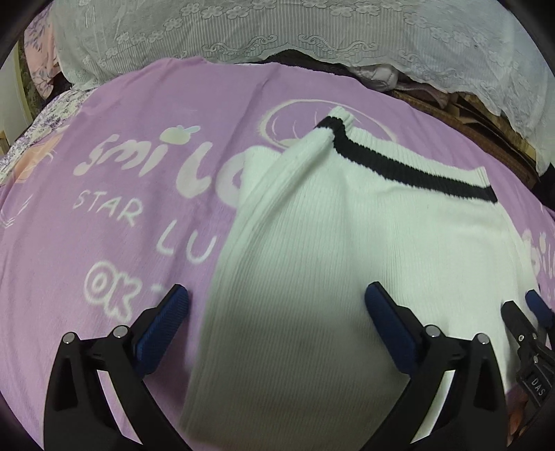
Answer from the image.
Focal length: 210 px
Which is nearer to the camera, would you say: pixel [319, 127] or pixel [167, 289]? pixel [167, 289]
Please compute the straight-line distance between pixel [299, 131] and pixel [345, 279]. around 17.1 cm
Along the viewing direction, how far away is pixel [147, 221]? around 12.3 cm
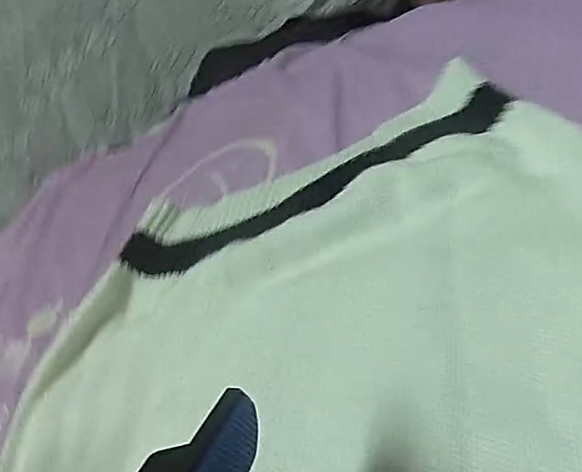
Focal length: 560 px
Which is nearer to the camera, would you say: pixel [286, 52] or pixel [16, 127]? pixel [286, 52]
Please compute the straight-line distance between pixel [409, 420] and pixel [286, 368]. around 6.3 cm
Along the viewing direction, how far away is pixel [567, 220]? around 16.8 cm
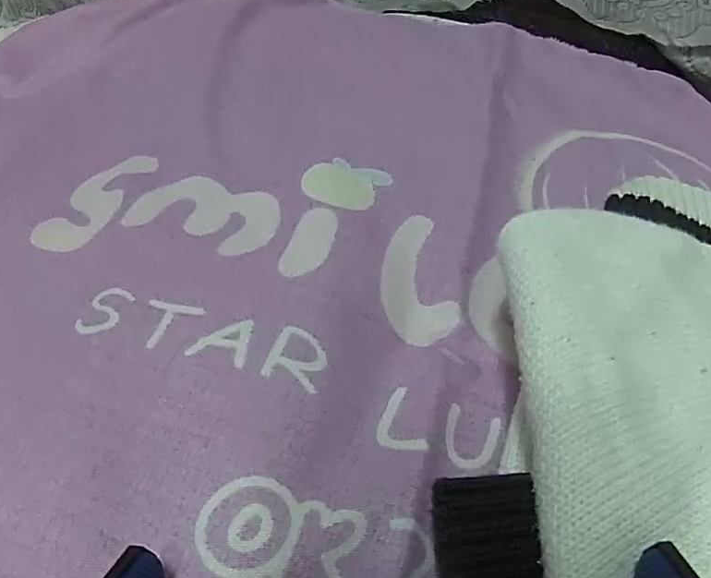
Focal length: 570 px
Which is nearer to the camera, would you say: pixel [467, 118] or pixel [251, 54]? pixel [467, 118]
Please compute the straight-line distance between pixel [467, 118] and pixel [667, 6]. around 31.5 cm
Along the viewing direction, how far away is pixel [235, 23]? around 38.2 cm
